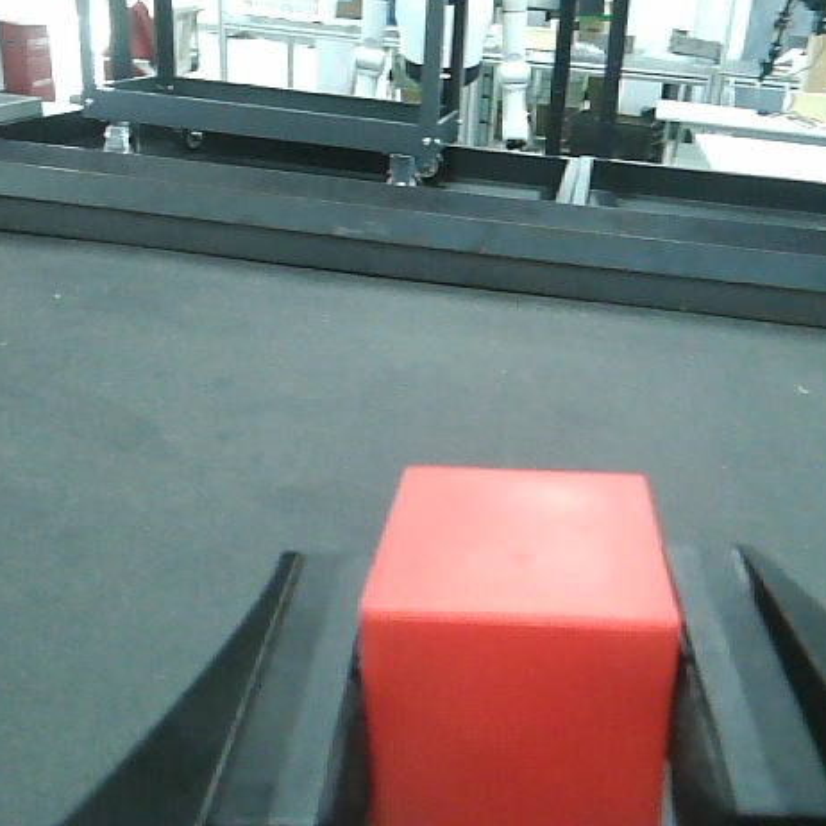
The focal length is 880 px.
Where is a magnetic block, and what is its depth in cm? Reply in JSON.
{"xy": [521, 624], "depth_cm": 9.3}
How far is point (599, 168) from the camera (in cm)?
181.0
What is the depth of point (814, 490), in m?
0.640
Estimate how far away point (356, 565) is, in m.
0.105
